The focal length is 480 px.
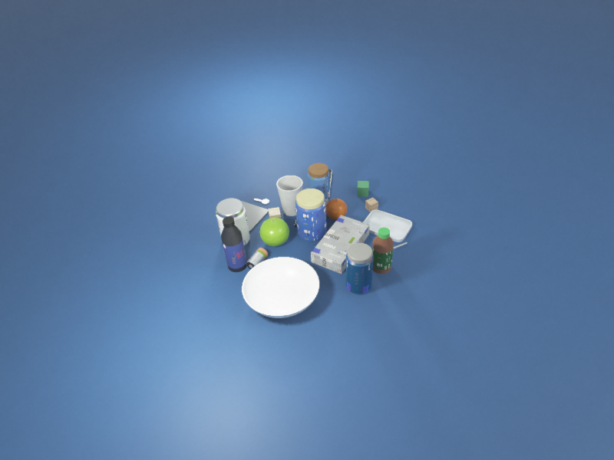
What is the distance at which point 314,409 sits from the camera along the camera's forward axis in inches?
40.21

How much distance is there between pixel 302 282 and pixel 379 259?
21.3cm

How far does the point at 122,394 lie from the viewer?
3.506ft

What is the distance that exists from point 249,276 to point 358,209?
437 mm

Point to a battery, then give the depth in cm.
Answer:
(257, 257), 132.0 cm

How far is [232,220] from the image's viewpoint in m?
1.232

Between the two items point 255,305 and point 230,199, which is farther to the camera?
point 230,199

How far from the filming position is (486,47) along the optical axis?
236.1cm

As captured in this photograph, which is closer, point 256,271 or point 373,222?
point 256,271

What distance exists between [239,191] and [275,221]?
0.960 ft

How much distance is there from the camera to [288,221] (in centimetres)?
147.1

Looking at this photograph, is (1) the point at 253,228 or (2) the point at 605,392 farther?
(1) the point at 253,228

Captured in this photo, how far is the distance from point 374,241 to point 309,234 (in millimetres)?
212

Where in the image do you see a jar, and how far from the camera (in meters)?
(359, 268), 1.175 meters

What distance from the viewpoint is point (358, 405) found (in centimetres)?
102.2

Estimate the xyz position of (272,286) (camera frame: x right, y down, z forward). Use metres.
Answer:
(-0.093, 0.150, 1.276)

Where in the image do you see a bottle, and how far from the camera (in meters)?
[233,245], 1.258 meters

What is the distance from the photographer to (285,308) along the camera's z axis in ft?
4.000

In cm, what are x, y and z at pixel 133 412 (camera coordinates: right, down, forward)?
(-37.5, 39.3, 103.7)

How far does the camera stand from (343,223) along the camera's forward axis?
54.92 inches
